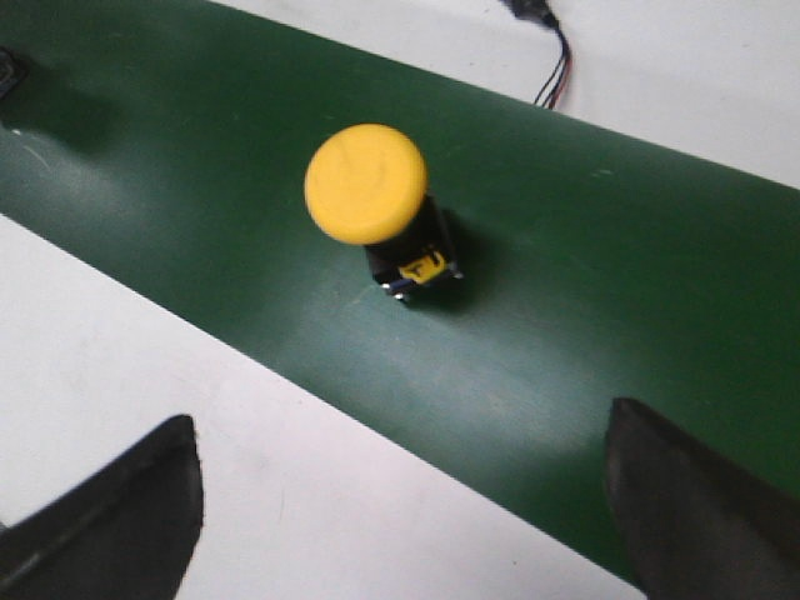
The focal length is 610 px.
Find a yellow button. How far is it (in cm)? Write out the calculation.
Location: (365, 175)
Edge pixels: (305, 184), (426, 184)
Apparent size = 426 - 305 = 121 px
True size ≈ 3.5 cm
Depth = focal length × true size / apparent size = 610 × 3.5 / 121 = 17.6 cm
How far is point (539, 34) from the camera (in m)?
0.33
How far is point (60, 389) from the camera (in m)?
0.35
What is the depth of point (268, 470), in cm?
30.8
